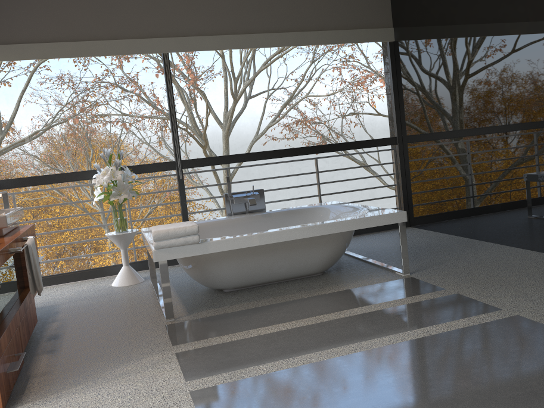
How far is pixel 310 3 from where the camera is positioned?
5.75 meters

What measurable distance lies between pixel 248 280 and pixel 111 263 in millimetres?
34687

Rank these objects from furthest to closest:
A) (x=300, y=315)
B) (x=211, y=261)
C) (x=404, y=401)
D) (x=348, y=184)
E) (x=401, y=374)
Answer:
(x=348, y=184) → (x=211, y=261) → (x=300, y=315) → (x=401, y=374) → (x=404, y=401)

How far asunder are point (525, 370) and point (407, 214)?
3997mm

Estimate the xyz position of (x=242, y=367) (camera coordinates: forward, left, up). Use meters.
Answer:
(2.73, 0.15, -0.84)

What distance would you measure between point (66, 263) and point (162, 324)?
1943 inches

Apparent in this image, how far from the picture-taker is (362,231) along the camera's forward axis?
20.2 feet

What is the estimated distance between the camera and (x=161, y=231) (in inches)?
140

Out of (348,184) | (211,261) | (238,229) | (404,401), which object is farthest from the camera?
(348,184)

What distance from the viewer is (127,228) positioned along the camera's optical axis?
489cm

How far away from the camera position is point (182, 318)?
3.65m

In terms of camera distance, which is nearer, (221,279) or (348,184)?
(221,279)

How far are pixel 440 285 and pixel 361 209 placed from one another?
1.00 meters

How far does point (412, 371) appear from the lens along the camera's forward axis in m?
2.48

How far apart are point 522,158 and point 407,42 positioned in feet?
6.74

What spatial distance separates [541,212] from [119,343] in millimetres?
3429

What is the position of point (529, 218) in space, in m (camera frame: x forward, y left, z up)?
(4.50, -2.18, -0.12)

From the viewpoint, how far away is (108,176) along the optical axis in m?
4.72

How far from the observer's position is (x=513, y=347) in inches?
103

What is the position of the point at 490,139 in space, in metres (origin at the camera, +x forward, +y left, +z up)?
(4.81, -1.98, 0.59)

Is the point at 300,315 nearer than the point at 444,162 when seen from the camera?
Yes

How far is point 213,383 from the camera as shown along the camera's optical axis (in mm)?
2570

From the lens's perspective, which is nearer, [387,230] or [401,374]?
[401,374]
